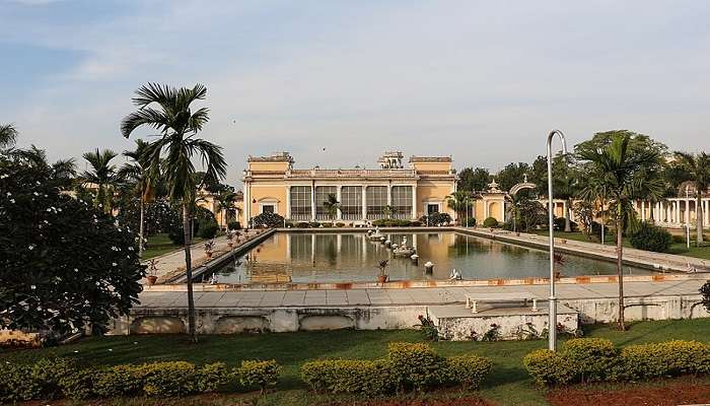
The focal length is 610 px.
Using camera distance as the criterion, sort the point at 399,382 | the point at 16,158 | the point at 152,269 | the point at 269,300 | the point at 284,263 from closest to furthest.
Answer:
the point at 399,382, the point at 16,158, the point at 269,300, the point at 152,269, the point at 284,263

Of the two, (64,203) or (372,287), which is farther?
(372,287)

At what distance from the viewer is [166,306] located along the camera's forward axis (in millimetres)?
13648

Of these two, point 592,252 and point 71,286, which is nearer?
point 71,286

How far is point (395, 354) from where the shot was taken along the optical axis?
25.5ft

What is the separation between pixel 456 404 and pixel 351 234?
4301cm

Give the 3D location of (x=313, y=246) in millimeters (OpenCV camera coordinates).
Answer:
(-2544, 2670, 38000)

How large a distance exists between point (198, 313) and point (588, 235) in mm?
31975

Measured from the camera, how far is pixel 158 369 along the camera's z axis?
7.63 meters

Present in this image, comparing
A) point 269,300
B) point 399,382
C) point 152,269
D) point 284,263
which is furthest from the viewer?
point 284,263

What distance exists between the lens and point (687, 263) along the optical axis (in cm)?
2225

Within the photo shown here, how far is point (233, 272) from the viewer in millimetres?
24875

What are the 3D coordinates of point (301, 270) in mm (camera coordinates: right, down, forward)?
(-2147, 2719, 24734)

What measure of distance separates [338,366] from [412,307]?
478 cm

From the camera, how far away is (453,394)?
7.75 m

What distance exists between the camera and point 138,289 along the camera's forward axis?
9.41m

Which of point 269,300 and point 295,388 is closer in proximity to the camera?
point 295,388

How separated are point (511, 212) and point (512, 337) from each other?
43.0 m

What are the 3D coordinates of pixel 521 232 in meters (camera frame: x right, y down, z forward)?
(12.91, 2.32, 47.47)

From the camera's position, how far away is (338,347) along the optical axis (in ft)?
34.7

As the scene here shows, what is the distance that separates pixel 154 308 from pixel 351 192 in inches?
2127

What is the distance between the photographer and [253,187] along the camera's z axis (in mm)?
65375

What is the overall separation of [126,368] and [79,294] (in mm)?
1494
